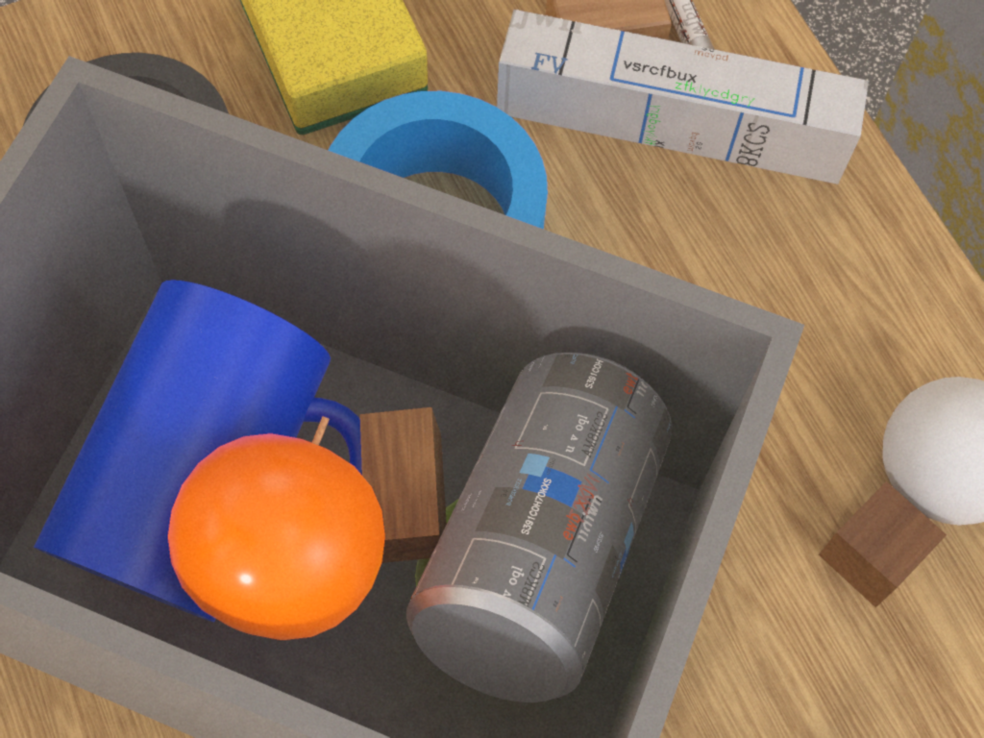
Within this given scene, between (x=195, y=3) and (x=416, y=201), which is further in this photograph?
(x=195, y=3)

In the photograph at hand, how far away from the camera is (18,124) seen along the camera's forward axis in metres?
0.73

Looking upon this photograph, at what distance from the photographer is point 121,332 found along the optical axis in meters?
0.67

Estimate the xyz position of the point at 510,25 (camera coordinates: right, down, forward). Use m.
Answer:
(0.009, -0.174, 0.712)

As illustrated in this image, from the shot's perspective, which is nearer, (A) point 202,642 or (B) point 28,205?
(B) point 28,205

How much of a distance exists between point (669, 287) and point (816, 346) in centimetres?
20.5

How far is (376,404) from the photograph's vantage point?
2.206ft

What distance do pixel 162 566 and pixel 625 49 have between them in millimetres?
358

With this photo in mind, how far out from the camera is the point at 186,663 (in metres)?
0.45

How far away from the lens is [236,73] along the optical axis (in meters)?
0.75

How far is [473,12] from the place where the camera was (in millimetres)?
771

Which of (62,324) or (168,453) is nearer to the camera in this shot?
(168,453)

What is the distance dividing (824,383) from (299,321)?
0.838 feet

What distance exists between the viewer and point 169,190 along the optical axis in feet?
1.96

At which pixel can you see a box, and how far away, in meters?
[680, 96], 0.696 meters

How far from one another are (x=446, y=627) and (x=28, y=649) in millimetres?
181

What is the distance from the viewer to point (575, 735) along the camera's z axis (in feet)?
2.00

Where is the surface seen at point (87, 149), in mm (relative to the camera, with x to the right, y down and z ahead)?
(-164, -89, 571)

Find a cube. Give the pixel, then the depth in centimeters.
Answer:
(881, 544), 61.7 centimeters
